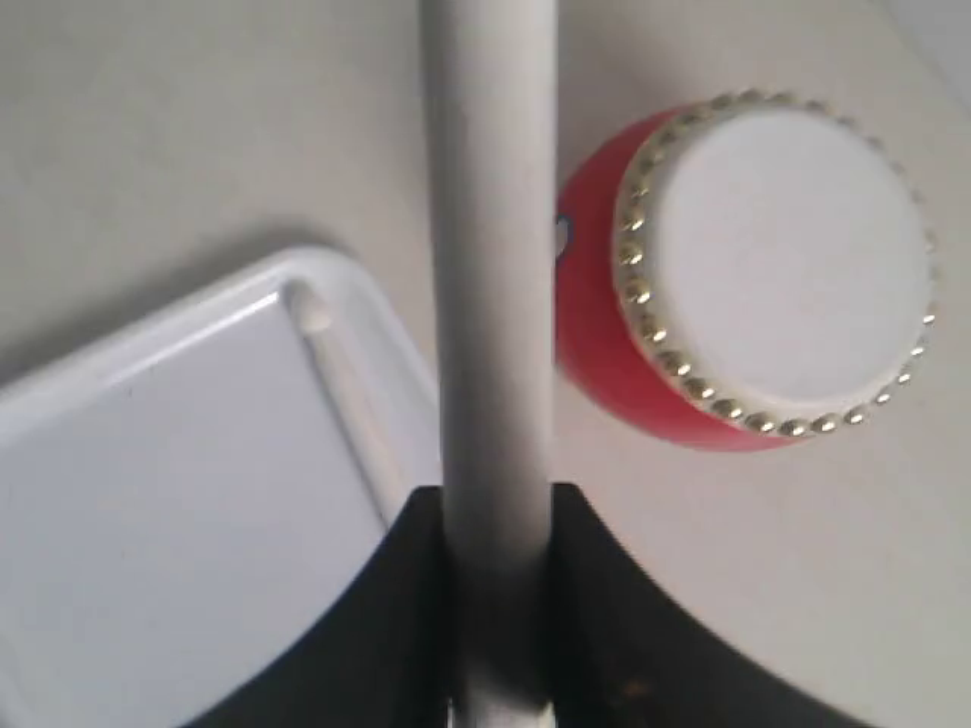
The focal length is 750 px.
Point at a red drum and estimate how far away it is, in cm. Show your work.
Position in the image: (747, 291)
Edge pixels: (745, 93), (745, 449)
Span in pixels = 449 - 93 = 356 px
Real span ~ 12.5 cm
Depth = focal length * real span / span in pixels = 750 * 12.5 / 356 = 26.3 cm
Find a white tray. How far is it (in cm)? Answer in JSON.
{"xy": [210, 466], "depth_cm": 29.4}
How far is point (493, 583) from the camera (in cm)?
9.1
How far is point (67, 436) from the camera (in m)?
0.282
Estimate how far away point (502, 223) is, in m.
0.077
